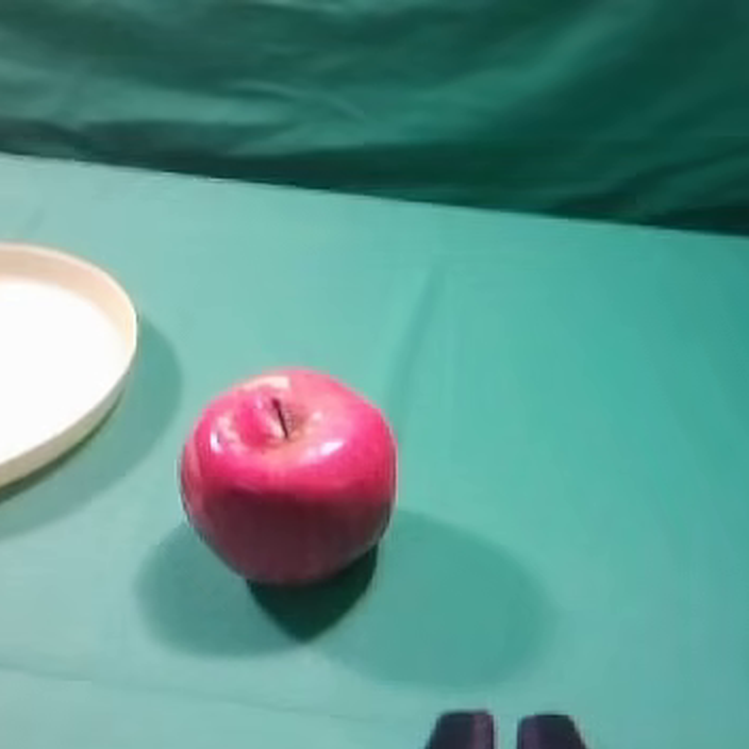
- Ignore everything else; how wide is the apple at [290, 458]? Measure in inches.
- 3.0 inches
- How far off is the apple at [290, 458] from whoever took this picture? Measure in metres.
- 0.362 metres
